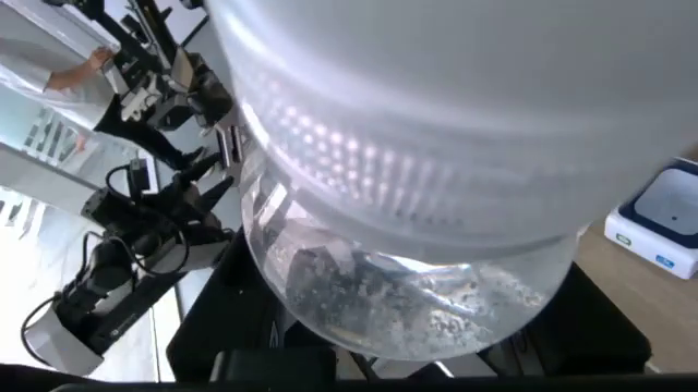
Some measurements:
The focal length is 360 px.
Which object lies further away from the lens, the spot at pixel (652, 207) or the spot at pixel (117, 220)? the spot at pixel (117, 220)
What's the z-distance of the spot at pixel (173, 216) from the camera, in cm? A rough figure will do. 63 cm
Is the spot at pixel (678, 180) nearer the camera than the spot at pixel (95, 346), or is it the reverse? the spot at pixel (678, 180)
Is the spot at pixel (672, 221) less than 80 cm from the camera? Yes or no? yes
